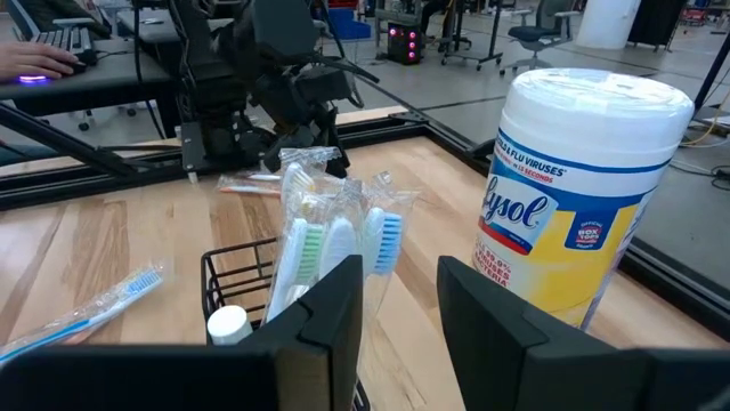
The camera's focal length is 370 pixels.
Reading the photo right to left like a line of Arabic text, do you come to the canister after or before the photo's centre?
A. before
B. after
A. before
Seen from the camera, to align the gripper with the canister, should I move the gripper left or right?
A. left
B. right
B. right
